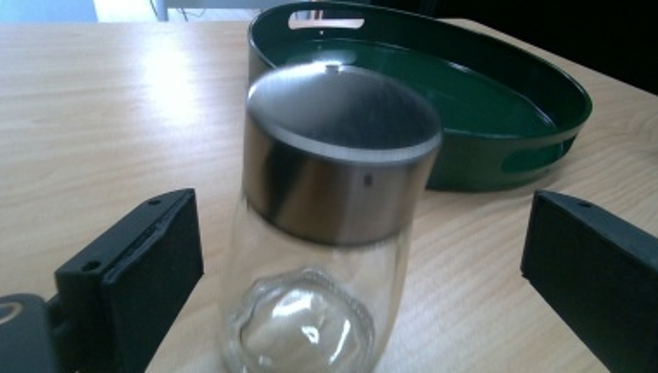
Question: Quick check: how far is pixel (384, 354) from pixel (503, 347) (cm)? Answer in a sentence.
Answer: I get 5.6 centimeters.

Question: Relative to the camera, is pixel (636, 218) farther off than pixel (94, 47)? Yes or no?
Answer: no

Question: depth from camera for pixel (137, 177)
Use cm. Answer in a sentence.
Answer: Pixel (137, 177) sits about 21.8 centimeters away.

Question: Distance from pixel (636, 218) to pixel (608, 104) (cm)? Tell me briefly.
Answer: Somewhere around 25.8 centimeters.

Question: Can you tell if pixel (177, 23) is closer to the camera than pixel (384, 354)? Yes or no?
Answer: no

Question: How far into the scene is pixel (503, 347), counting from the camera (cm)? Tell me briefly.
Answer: Estimated at 16.8 centimeters.

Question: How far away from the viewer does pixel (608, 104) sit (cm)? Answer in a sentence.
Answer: It's roughly 45.7 centimeters from the lens.

